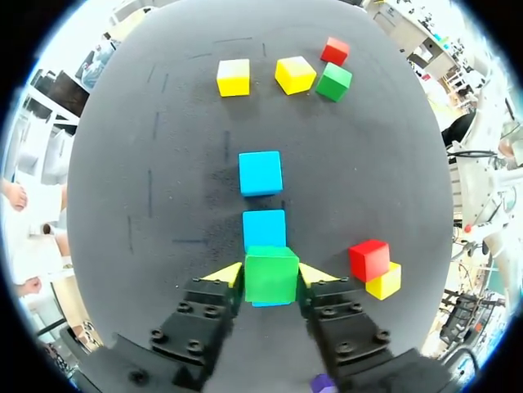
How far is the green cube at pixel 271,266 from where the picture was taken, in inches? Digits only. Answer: 3.5
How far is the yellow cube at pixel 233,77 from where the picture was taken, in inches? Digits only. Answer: 5.1
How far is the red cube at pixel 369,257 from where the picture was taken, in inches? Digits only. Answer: 5.0
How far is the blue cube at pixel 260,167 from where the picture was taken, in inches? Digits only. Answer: 4.9
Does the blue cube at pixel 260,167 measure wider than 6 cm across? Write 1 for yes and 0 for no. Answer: 0
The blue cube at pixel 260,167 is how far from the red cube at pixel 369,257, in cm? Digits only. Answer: 12.0
